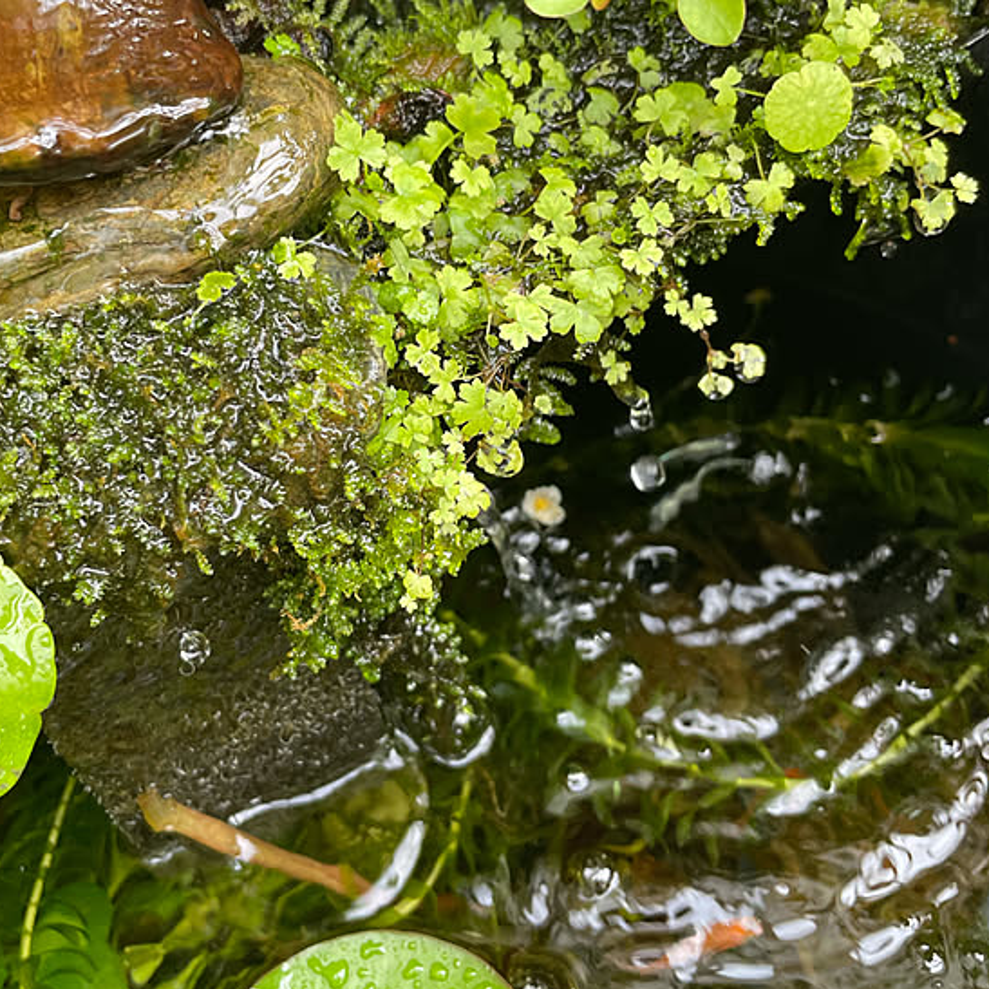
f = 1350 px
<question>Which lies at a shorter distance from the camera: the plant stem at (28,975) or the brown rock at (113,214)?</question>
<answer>brown rock</answer>
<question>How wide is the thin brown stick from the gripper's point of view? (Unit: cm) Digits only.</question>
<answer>0.7</answer>
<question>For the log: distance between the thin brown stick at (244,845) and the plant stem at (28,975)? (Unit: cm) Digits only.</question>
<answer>5.9</answer>
